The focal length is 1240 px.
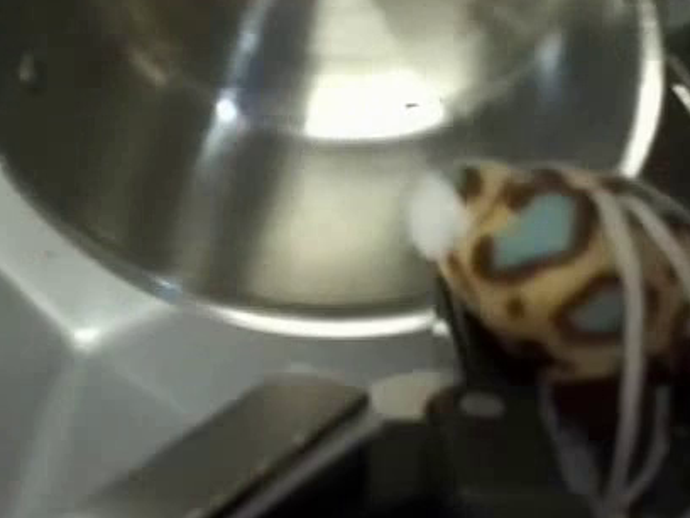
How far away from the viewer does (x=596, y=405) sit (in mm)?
140

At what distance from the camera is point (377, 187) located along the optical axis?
0.239 meters

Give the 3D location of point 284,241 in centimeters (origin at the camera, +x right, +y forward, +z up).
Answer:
(-1.2, 24.4, 0.4)

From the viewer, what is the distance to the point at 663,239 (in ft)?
0.470

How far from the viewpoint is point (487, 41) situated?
0.726ft

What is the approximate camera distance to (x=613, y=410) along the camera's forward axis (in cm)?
14.0

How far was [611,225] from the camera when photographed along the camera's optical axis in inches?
5.57

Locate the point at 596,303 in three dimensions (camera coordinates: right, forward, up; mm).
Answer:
(28, 139, -5)

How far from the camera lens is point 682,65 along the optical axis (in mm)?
203

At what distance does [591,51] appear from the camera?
20.5 cm

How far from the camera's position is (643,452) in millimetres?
140
